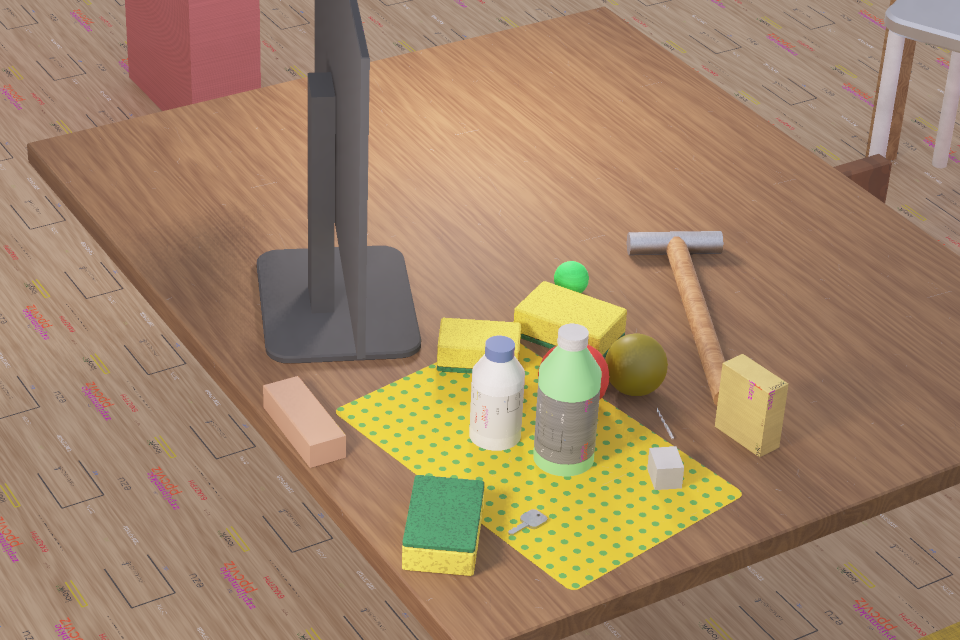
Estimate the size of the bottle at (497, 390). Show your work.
Real size ≈ 12.2 cm
Edges: (494, 450), (500, 336)
Apparent size = √((500 - 494)² + (450 - 336)²) = 114 px
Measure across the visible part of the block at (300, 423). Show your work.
Real size ≈ 4.8 cm
Edges: (286, 435), (323, 407)
Apparent size = √((323 - 286)² + (435 - 407)²) = 46 px
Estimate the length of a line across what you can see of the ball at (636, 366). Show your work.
Real size ≈ 6.4 cm
Edges: (636, 334), (636, 395)
Apparent size = 395 - 334 = 61 px
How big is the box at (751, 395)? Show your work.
Real size ≈ 8.9 cm
Edges: (744, 446), (757, 363)
Apparent size = √((757 - 744)² + (446 - 363)²) = 84 px
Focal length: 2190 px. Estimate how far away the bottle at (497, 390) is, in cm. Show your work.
Distance from the camera = focal length × real size / apparent size = 2190 × 12.2 / 114 = 234.4 cm
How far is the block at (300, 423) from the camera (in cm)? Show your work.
Distance from the camera = focal length × real size / apparent size = 2190 × 4.8 / 46 = 228.5 cm
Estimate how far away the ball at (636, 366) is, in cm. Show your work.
Distance from the camera = focal length × real size / apparent size = 2190 × 6.4 / 61 = 229.8 cm
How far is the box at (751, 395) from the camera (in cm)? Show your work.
Distance from the camera = focal length × real size / apparent size = 2190 × 8.9 / 84 = 232.0 cm
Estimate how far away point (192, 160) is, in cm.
271.3
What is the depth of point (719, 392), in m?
2.271
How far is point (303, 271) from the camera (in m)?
2.495
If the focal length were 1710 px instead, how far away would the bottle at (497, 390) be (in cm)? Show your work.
Distance from the camera = focal length × real size / apparent size = 1710 × 12.2 / 114 = 183.0 cm
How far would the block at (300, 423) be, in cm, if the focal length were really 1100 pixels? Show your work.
Distance from the camera = focal length × real size / apparent size = 1100 × 4.8 / 46 = 114.8 cm
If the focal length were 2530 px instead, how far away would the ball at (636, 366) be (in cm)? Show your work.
Distance from the camera = focal length × real size / apparent size = 2530 × 6.4 / 61 = 265.4 cm
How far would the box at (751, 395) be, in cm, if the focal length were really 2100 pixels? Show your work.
Distance from the camera = focal length × real size / apparent size = 2100 × 8.9 / 84 = 222.5 cm
